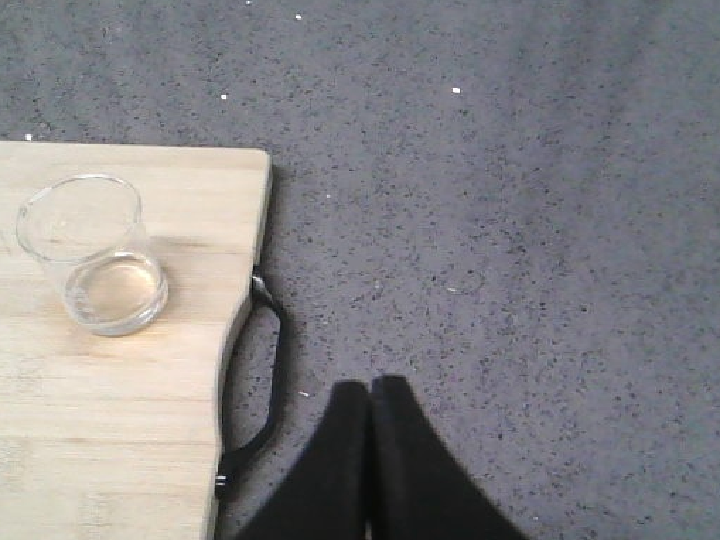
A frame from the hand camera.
Query: i need the depth for the point at (283, 160)
Use metres. Just the number.
Result: 0.418
Query: i need the depth for the point at (58, 496)
Use metres. Just the number.
Result: 0.280
Query: i need the depth for the point at (649, 516)
Use metres. Just the number.
Result: 0.291
Query: i need the depth for the point at (446, 328)
Use metres. Just the number.
Result: 0.346
Query: i need the depth for the point at (16, 325)
Use metres. Just the number.
Result: 0.328
Query: i need the depth for the point at (565, 324)
Use metres. Just the number.
Result: 0.347
Query: What's the depth of the point at (146, 416) in this frame? Use metres. Just the number.
Result: 0.300
Query: Quick check: how far is the point at (565, 324) from the point at (446, 328)? Use metres. Just the number.
Result: 0.060
